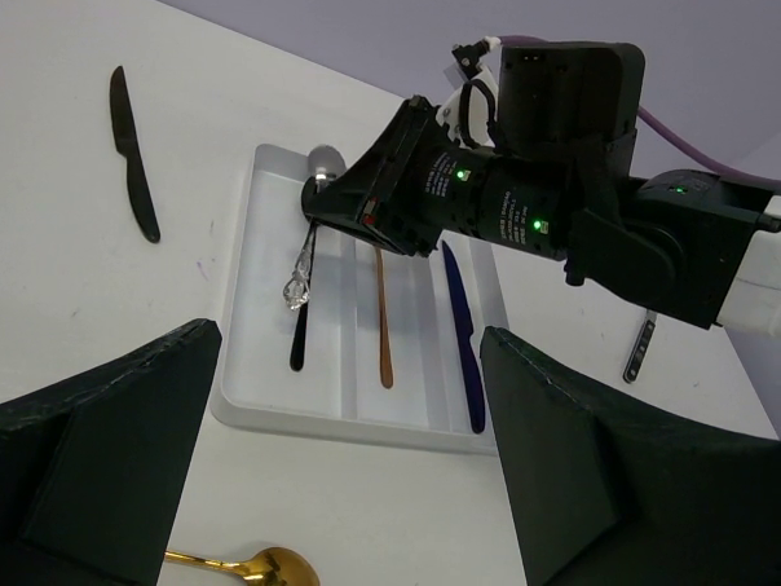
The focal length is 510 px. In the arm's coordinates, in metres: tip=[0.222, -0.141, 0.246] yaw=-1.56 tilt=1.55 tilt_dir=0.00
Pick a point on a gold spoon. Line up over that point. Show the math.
Gold spoon: at (277, 565)
Where the gripper would land: (191, 513)
Gap right in the image ≈ 0.056 m
Gap up in the image ≈ -0.027 m
Image right, in the arm's axes = (cos(yaw), sin(yaw)) = (cos(-1.56), sin(-1.56)) = (0.011, -1.000)
Image up, in the arm's axes = (-sin(yaw), cos(yaw)) = (1.000, 0.011)
Move = gap right * image right + gap up * image up = 0.056 * (0.011, -1.000) + (-0.027) * (1.000, 0.011) = (-0.026, -0.056) m
Goal = tip + move = (0.222, -0.141) + (-0.026, -0.056) = (0.196, -0.197) m
Length of the move = sqrt((-0.026)^2 + (-0.056)^2) = 0.062 m
Lined up to begin with (within 0.02 m)? 0.062 >= 0.02, so no
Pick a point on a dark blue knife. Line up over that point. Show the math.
Dark blue knife: at (466, 353)
Where the gripper would land: (191, 513)
Gap right in the image ≈ 0.219 m
Gap up in the image ≈ 0.165 m
Image right, in the arm's axes = (cos(yaw), sin(yaw)) = (cos(-1.56), sin(-1.56)) = (0.011, -1.000)
Image up, in the arm's axes = (-sin(yaw), cos(yaw)) = (1.000, 0.011)
Move = gap right * image right + gap up * image up = 0.219 * (0.011, -1.000) + 0.165 * (1.000, 0.011) = (0.167, -0.217) m
Goal = tip + move = (0.222, -0.141) + (0.167, -0.217) = (0.389, -0.358) m
Length of the move = sqrt(0.167^2 + (-0.217)^2) = 0.274 m
Lined up to begin with (within 0.02 m)? 0.274 >= 0.02, so no
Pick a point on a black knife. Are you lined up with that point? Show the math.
Black knife: at (124, 130)
Where the gripper would land: (191, 513)
Gap right in the image ≈ -0.130 m
Gap up in the image ≈ 0.310 m
Image right, in the arm's axes = (cos(yaw), sin(yaw)) = (cos(-1.56), sin(-1.56)) = (0.011, -1.000)
Image up, in the arm's axes = (-sin(yaw), cos(yaw)) = (1.000, 0.011)
Move = gap right * image right + gap up * image up = -0.130 * (0.011, -1.000) + 0.310 * (1.000, 0.011) = (0.309, 0.133) m
Goal = tip + move = (0.222, -0.141) + (0.309, 0.133) = (0.531, -0.008) m
Length of the move = sqrt(0.309^2 + 0.133^2) = 0.336 m
Lined up (within 0.02 m)? 0.336 >= 0.02, so no
